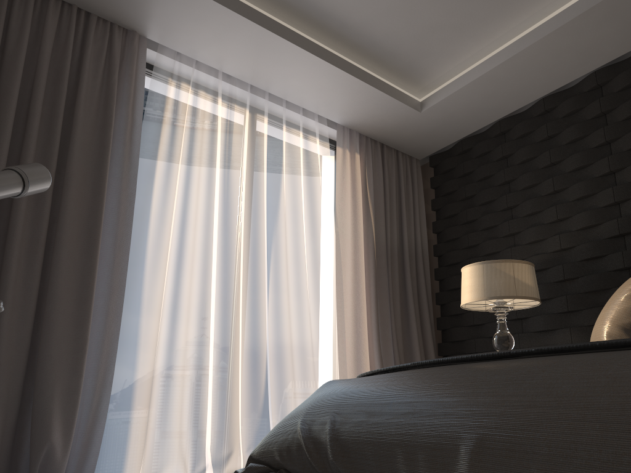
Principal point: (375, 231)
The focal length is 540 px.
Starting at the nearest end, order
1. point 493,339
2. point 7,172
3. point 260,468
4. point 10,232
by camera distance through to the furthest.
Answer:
1. point 260,468
2. point 7,172
3. point 10,232
4. point 493,339

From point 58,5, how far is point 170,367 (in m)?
1.97

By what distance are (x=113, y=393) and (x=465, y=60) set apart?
291 centimetres

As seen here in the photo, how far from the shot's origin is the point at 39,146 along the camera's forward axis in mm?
2580

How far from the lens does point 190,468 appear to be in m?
2.85

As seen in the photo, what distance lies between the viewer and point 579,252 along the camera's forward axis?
3.37 m

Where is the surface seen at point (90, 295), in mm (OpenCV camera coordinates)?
(-1310, 295, 2491)

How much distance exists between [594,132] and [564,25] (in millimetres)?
721

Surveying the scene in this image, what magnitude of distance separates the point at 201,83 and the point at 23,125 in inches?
41.7

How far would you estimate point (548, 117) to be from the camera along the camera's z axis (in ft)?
12.4

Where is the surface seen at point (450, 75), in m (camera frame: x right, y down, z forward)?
(0.54, -1.11, 3.85)

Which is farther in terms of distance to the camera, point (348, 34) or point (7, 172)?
point (348, 34)

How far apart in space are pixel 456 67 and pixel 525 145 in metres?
0.74

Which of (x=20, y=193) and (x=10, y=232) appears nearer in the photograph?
(x=20, y=193)

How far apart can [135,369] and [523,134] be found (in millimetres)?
2906

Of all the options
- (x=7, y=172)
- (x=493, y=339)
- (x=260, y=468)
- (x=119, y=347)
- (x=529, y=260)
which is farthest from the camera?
(x=529, y=260)

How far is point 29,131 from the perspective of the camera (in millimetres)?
2511

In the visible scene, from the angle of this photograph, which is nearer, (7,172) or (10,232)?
(7,172)

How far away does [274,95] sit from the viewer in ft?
12.4

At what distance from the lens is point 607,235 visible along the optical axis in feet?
10.6

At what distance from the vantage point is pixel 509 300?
11.2 feet

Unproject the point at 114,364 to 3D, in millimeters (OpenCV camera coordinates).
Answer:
(-1237, 635, 2570)

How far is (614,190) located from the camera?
128 inches
